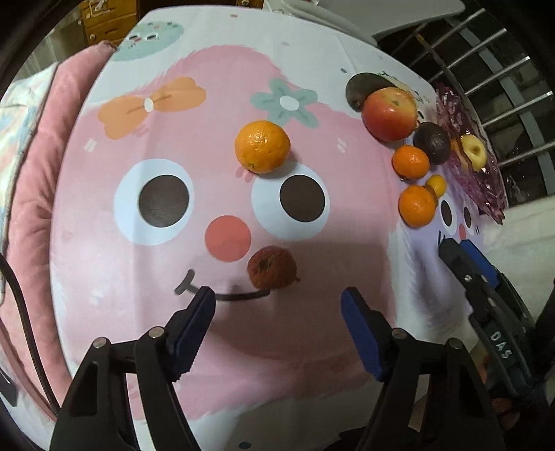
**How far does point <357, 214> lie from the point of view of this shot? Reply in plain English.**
About 0.189 metres from the camera.

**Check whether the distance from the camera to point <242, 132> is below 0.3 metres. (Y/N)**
Y.

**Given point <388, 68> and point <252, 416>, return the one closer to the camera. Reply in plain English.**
Point <252, 416> is the nearer one.

